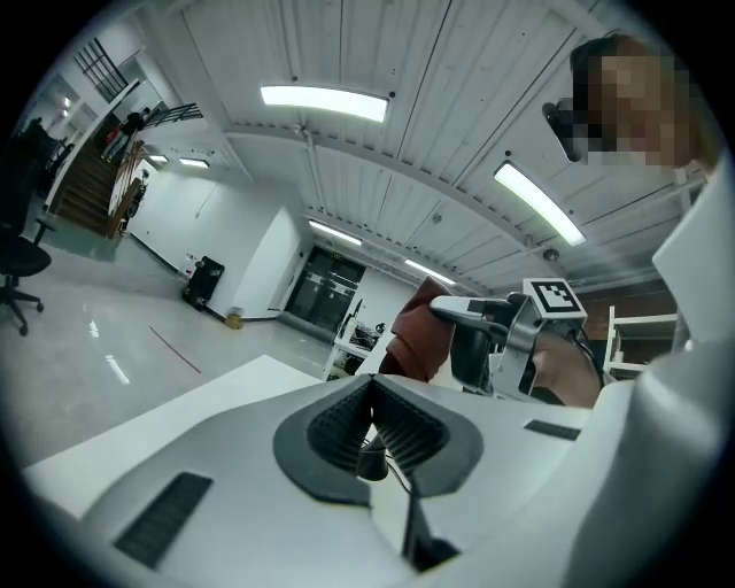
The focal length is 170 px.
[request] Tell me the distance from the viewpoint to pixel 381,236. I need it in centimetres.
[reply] Approximately 374.1 cm
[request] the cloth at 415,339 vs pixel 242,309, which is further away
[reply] Pixel 242,309
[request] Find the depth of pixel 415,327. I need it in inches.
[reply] Approximately 9.2 in
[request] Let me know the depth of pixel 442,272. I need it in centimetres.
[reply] Approximately 379.9 cm
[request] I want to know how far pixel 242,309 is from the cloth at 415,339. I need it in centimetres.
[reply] Approximately 355.6 cm
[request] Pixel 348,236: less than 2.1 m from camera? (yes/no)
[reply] No
